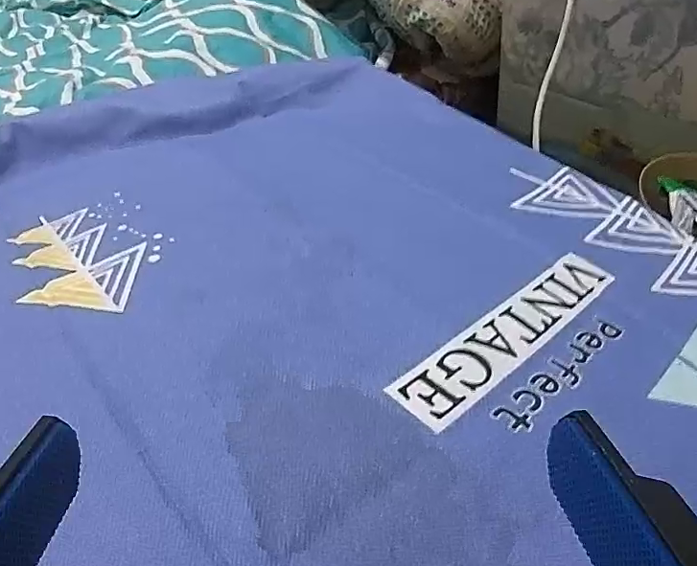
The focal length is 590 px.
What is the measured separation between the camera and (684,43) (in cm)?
50.2

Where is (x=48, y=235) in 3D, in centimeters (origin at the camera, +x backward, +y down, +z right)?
(-39.1, -3.4, -22.0)

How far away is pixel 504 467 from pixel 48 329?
25.7 cm

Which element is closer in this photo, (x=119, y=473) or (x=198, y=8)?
(x=119, y=473)

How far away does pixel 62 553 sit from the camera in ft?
0.674

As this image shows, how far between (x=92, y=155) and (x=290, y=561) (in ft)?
1.343

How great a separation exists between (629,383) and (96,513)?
26.6cm

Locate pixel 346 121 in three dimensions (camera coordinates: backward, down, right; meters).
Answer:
(-0.522, -0.147, -0.001)

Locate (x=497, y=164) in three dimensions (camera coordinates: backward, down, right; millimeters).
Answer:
(-467, -97, 123)

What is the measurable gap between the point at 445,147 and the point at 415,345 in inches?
9.27

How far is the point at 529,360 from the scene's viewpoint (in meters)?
0.298

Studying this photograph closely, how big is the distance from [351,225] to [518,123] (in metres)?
0.428

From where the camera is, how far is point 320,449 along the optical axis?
25.6 cm

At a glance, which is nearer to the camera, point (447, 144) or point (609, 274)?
point (609, 274)

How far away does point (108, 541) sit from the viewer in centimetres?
21.3

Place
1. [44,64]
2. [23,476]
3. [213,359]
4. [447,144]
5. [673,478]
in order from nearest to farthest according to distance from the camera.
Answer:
[23,476]
[673,478]
[213,359]
[447,144]
[44,64]

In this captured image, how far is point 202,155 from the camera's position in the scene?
1.568ft

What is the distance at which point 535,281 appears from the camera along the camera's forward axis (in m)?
0.347

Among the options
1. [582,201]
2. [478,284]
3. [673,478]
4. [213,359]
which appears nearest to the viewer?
[673,478]

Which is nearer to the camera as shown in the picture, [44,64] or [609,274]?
[609,274]

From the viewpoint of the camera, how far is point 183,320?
319 millimetres

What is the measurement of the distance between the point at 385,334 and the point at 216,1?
2.175 ft

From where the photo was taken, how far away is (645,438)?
0.256 m
